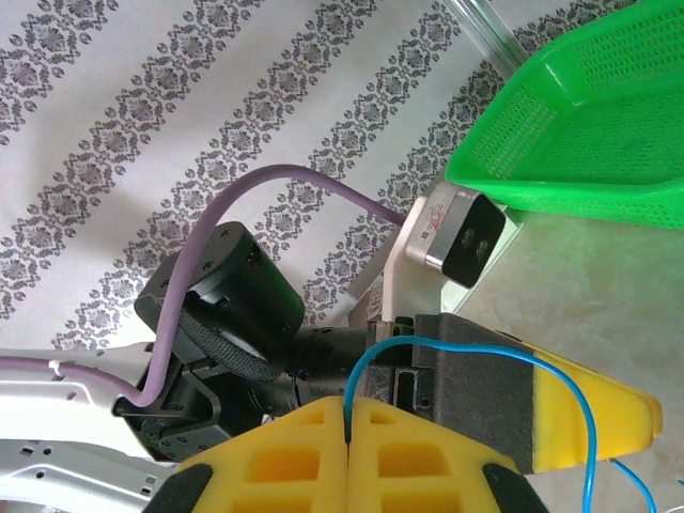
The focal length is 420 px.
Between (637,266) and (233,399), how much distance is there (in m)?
0.38

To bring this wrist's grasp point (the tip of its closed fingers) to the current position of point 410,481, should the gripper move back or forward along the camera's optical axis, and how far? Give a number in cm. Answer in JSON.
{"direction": "back", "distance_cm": 3.3}

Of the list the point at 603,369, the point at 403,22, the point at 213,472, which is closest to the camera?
the point at 213,472

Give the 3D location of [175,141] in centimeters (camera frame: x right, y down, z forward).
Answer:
(-25.2, -18.1, 63.4)

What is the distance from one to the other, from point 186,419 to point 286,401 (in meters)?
0.06

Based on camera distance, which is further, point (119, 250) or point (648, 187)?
point (119, 250)

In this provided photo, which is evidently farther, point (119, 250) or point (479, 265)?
point (119, 250)

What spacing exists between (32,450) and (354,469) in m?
0.41

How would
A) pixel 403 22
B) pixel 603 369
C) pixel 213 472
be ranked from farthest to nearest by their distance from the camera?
pixel 403 22 > pixel 603 369 > pixel 213 472

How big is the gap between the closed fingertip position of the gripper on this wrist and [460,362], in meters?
0.06

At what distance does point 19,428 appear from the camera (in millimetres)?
284

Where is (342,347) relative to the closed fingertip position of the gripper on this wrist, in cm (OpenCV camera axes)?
(0.0, 0.9, 12.1)

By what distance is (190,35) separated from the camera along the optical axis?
610 millimetres

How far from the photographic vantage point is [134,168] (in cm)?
62.6

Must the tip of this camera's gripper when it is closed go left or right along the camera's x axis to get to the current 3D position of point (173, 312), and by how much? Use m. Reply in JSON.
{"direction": "left", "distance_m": 0.074}

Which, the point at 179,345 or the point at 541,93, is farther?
the point at 541,93

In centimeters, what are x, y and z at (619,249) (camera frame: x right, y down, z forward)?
(27.6, -1.1, 41.5)

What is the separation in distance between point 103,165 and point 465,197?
59.3 cm

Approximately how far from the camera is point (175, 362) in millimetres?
261

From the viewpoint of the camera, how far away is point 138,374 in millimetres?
269

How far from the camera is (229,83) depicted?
639 mm

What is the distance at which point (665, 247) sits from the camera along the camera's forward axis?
0.38 meters

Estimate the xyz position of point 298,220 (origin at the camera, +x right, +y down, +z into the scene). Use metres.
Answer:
(-0.074, -0.069, 0.717)

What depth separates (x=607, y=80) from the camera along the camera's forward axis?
552 millimetres

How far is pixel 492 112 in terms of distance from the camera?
0.60m

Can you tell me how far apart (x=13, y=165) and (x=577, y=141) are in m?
0.78

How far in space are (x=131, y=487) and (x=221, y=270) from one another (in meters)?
0.31
